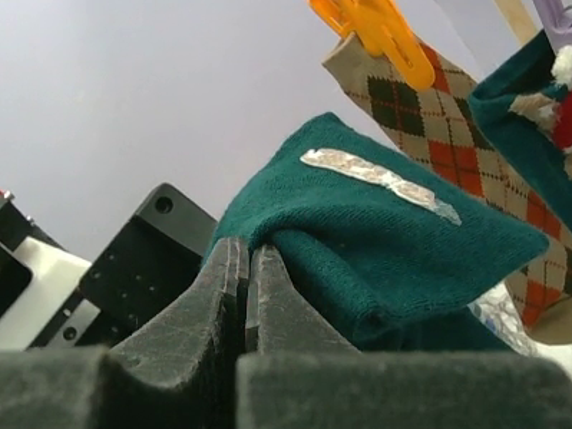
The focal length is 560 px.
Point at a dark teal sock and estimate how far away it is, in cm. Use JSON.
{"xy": [386, 246], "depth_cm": 14.8}
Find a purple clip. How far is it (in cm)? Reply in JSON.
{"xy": [566, 27], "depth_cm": 22.8}
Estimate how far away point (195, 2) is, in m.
0.859
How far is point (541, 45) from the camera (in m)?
0.255
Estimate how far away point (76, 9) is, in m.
0.806
